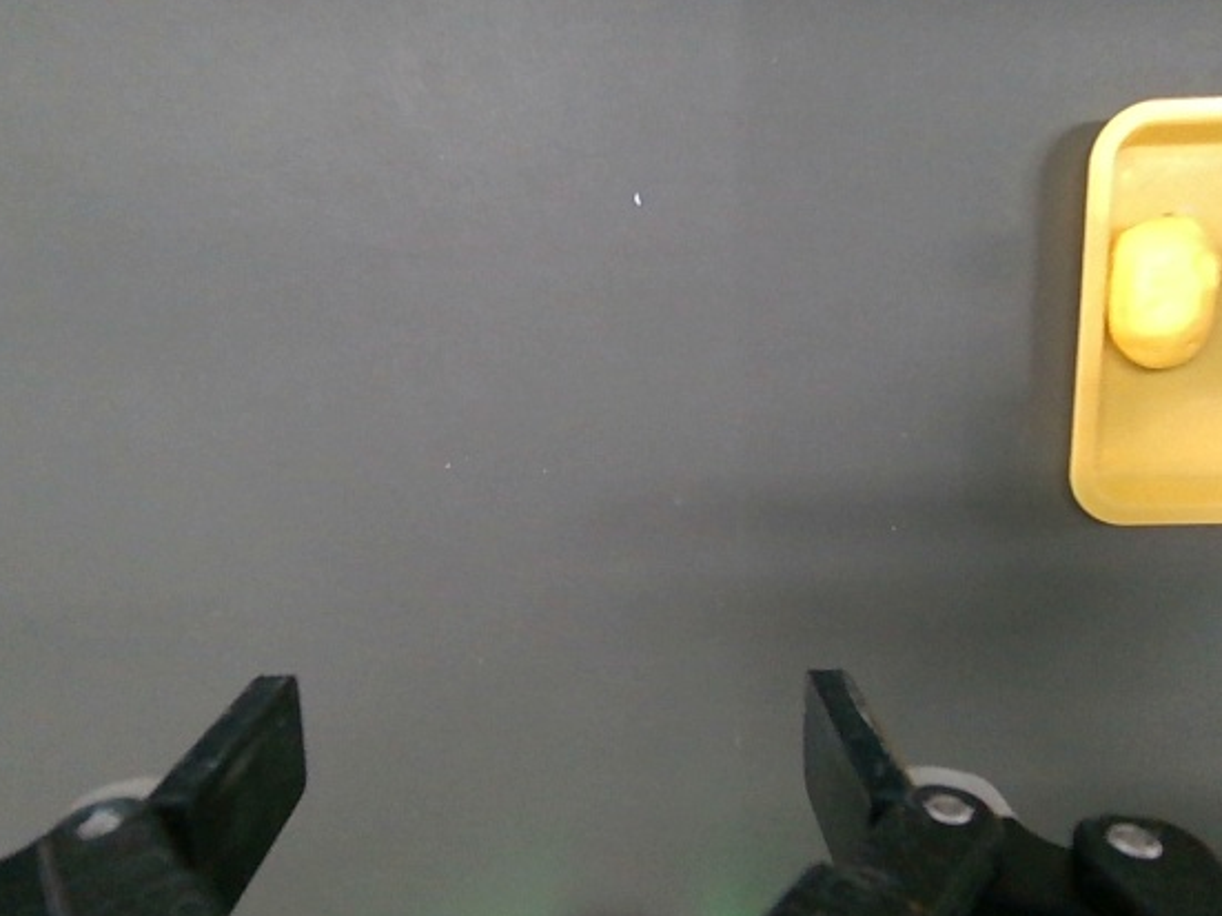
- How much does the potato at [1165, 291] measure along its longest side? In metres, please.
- Approximately 0.095 m
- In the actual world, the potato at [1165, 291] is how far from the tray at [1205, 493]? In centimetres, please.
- Approximately 15.7 cm
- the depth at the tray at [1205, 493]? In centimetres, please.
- Approximately 57.3 cm
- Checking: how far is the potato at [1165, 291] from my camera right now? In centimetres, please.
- Approximately 51.0 cm
